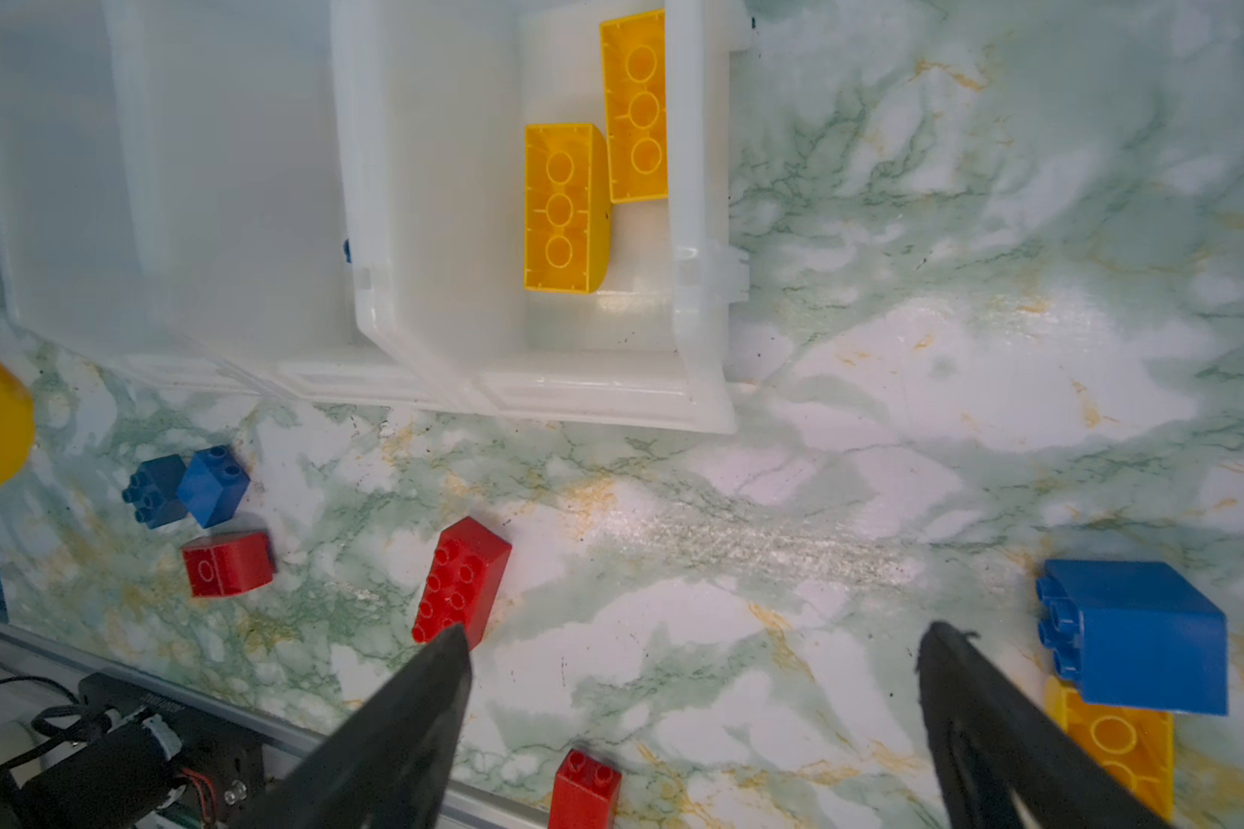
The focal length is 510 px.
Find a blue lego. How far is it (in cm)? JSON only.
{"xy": [150, 494], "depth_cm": 33.3}
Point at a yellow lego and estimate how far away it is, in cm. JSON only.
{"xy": [569, 204], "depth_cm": 21.2}
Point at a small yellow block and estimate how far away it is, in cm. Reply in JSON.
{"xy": [634, 38], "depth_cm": 19.5}
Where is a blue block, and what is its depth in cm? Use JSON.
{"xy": [1132, 632], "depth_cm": 16.1}
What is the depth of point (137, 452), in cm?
36.8
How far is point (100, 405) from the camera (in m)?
0.375
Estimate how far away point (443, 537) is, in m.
0.262
